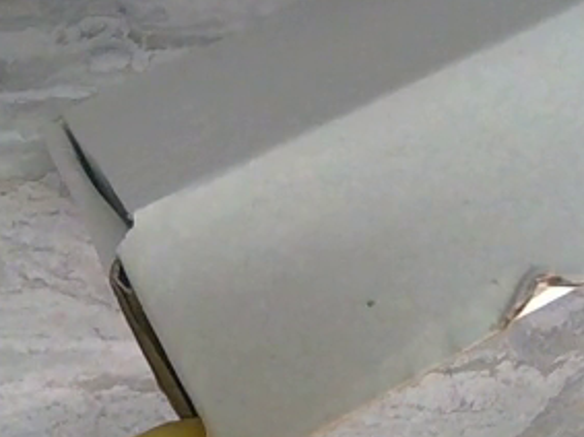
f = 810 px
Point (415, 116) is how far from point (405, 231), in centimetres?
1.3 cm

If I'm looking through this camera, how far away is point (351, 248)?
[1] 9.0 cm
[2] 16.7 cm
[1] 9.0 cm

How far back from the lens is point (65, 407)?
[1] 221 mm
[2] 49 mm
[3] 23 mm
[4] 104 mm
[1] 221 mm

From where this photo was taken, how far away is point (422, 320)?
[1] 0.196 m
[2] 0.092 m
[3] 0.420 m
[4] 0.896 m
[2] 0.092 m

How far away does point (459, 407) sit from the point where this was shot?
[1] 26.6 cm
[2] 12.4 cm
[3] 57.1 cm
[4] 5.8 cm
[1] 26.6 cm

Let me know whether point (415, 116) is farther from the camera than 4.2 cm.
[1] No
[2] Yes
[2] Yes

